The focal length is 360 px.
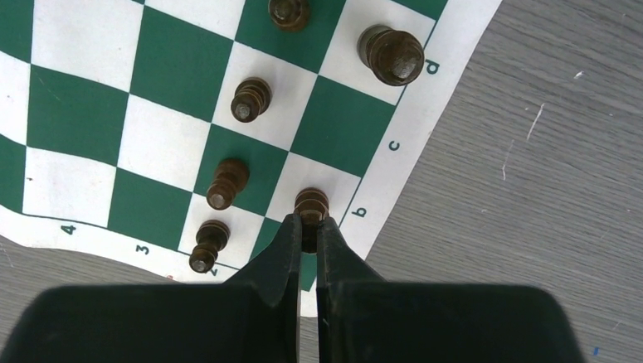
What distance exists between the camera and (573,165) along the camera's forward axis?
173 mm

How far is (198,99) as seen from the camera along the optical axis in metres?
0.155

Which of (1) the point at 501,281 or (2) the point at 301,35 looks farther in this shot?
(1) the point at 501,281

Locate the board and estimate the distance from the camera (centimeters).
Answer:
[176,60], 14.8 centimeters

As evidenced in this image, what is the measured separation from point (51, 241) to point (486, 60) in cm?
22.4

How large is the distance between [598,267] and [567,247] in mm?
25

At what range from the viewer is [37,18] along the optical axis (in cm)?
13.9

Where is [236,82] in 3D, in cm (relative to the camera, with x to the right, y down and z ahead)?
(-3.7, -4.2, 15.2)

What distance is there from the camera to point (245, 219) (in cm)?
18.0

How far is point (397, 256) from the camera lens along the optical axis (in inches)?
7.60

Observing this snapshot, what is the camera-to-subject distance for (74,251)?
188 mm

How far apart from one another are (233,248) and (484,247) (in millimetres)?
133

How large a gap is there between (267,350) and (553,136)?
0.552ft

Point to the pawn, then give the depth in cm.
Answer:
(225,184), 15.0 cm

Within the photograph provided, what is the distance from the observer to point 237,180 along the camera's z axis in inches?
6.34

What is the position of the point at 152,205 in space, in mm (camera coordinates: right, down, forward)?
(-84, 12, 176)

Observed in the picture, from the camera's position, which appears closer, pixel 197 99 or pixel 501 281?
pixel 197 99

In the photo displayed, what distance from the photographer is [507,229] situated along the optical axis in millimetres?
187

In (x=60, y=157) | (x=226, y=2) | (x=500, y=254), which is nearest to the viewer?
(x=226, y=2)
